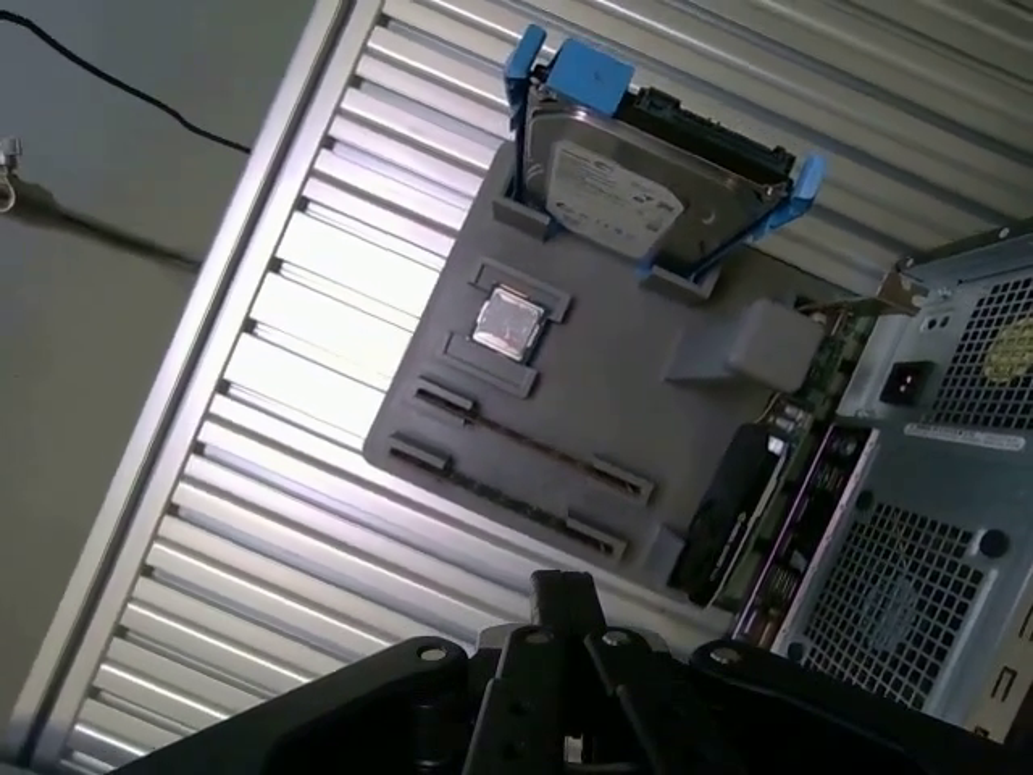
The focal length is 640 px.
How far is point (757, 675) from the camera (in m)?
0.10
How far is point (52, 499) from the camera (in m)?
1.15
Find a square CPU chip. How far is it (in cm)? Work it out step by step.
Location: (507, 330)
Opposite edges: (482, 310), (537, 337)
Apparent span = √((537 − 482)² + (337 − 310)²) = 61 px
Actual span ≈ 3.4 cm
Distance = focal length × actual span ÷ apparent span = 640 × 3.4 ÷ 61 = 35.7 cm
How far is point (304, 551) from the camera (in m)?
0.38
